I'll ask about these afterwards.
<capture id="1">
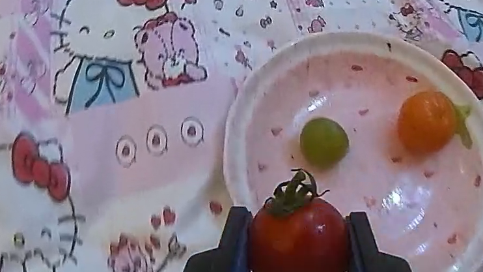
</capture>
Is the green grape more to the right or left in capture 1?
Right.
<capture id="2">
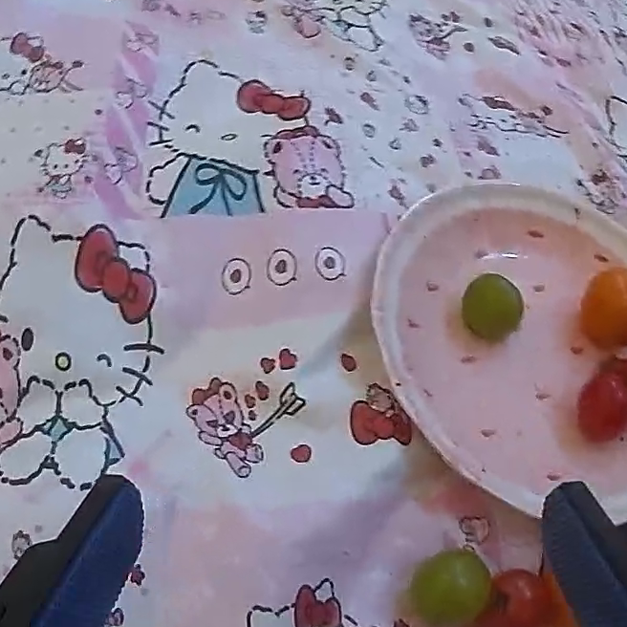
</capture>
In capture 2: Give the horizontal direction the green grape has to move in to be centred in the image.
Left.
